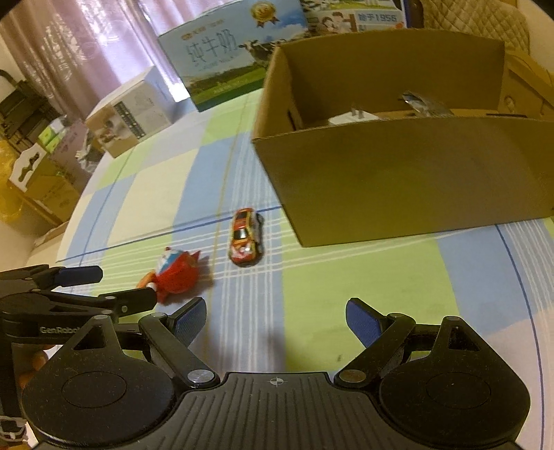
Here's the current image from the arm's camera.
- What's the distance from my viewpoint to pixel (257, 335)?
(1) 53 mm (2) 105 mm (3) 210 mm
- (3) 210 mm
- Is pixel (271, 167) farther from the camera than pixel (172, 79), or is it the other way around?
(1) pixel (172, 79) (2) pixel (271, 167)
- (1) pixel (172, 79)
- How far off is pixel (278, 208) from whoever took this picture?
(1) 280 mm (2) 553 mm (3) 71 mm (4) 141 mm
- (1) 280 mm
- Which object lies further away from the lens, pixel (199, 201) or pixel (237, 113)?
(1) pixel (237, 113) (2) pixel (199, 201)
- (1) pixel (237, 113)
